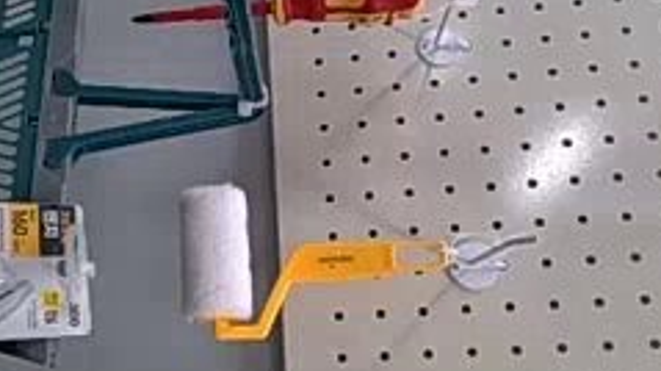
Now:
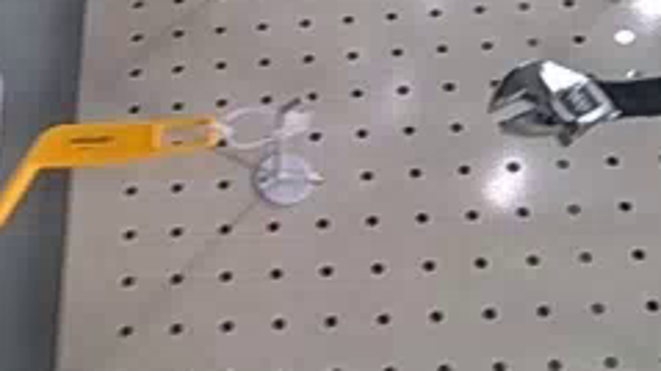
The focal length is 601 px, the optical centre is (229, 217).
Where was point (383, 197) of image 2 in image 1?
[563, 283]
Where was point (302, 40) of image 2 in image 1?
[478, 130]
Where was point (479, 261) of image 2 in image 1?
[654, 342]
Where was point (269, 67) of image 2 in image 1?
[449, 157]
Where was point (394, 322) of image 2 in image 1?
out of view
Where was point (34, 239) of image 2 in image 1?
hidden
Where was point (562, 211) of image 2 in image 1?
out of view
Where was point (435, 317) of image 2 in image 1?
out of view
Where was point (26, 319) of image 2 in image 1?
out of view
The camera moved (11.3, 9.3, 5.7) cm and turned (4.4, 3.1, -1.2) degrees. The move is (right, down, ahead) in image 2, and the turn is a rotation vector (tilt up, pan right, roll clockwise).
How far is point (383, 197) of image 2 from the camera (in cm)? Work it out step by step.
Match in image 1: (563, 283)
Lens distortion: small
Without the rotation = (563, 283) rotated by (-4.4, -3.1, 1.2) degrees = (523, 334)
Shift in x = 523 - 383 = 140 px
Pixels from centre = 523 - 229 = 294 px
Depth = (focal length × move right - pixels from centre × move ahead) / shift = (601 × 11.3 - 294 × 5.7) / 140 = (6791.3 - 1675.8) / 140 = 5115.5 / 140 = 36.5 cm
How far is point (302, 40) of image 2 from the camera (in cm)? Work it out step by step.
Match in image 1: (478, 130)
Lens distortion: small
Without the rotation = (478, 130) rotated by (-4.4, -3.1, 1.2) degrees = (440, 183)
Shift in y = 183 - 40 = 143 px
Pixels from centre = 183 - 217 = -34 px
Depth = (focal length × move down - pixels from centre × move ahead) / shift = (601 × 9.3 - (-34) × 5.7) / 143 = (5589.3 - (-193.8)) / 143 = 5783.1 / 143 = 40.4 cm
